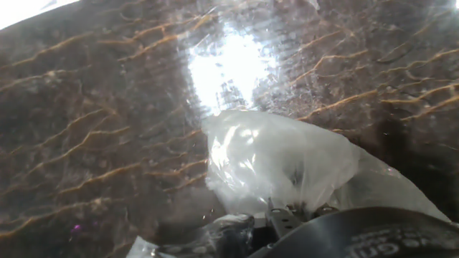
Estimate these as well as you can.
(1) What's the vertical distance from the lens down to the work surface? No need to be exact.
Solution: ~34cm
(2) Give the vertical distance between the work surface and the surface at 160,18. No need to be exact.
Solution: ~0cm
